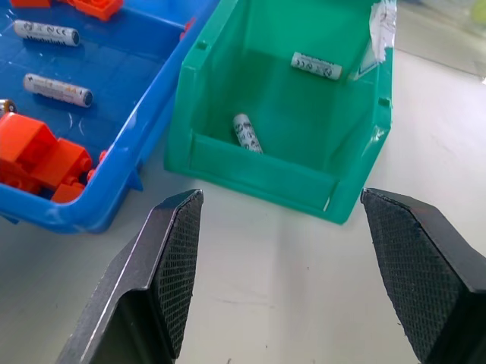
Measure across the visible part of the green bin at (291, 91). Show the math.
Real span: about 12.2 cm
Endpoints: (185, 58), (390, 123)
Span in pixels = sqrt((390 - 185)^2 + (123 - 58)^2) = 215 px
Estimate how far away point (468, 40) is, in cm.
37.0
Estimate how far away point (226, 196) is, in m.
0.206
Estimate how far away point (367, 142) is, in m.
0.169
